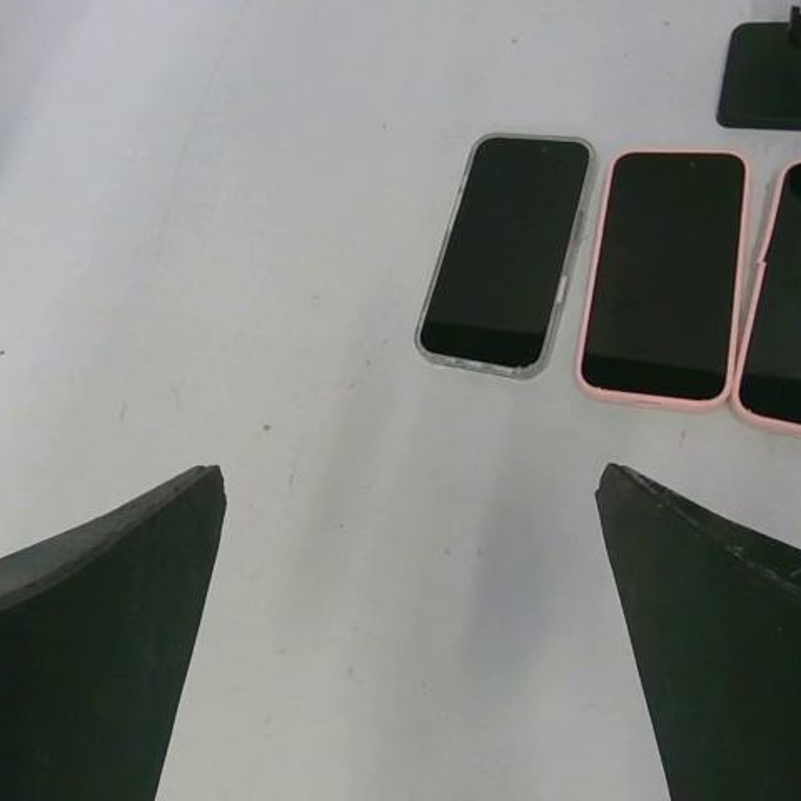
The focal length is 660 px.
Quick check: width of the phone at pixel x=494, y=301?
0.075 m
